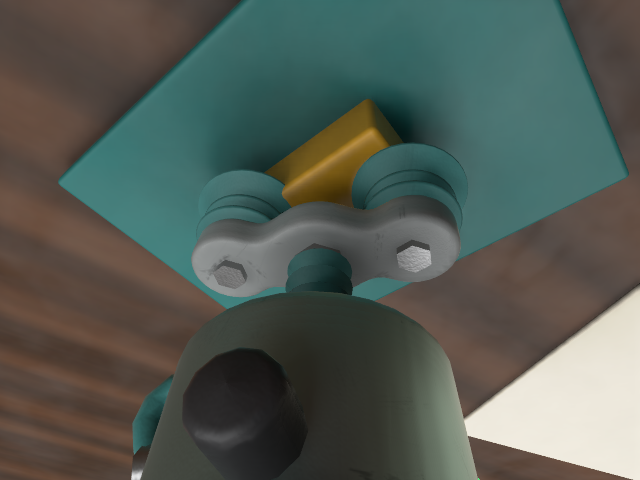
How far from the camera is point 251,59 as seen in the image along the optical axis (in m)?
0.125

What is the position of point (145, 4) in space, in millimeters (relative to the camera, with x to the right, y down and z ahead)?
(-50, -67, 126)

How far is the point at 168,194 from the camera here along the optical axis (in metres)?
0.155

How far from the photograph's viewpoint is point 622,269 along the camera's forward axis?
7.31 inches

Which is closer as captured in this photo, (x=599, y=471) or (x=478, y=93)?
(x=478, y=93)

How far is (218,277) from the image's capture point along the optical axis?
116 mm

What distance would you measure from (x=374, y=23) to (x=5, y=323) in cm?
22.3

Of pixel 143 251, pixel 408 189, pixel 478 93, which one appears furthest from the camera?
pixel 143 251

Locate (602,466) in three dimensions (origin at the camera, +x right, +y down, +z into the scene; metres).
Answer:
(0.190, 0.152, 0.295)

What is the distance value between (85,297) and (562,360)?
23.5 cm

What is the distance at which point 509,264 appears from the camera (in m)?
0.185

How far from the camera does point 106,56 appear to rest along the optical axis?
0.443ft

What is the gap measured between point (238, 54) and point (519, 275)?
0.144 meters

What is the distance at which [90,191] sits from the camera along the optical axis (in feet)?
0.509

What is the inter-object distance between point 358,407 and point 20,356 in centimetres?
25.0

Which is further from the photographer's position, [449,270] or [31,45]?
[449,270]

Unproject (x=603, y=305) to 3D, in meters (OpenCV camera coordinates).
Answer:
(0.129, 0.030, 0.200)

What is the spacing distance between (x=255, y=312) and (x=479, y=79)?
0.100 metres

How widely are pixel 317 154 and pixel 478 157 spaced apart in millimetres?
55

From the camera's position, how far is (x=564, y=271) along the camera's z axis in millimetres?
187

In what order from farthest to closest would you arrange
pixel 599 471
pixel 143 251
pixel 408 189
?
pixel 599 471, pixel 143 251, pixel 408 189

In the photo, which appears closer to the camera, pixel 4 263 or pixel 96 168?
pixel 96 168

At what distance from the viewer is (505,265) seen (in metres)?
0.186
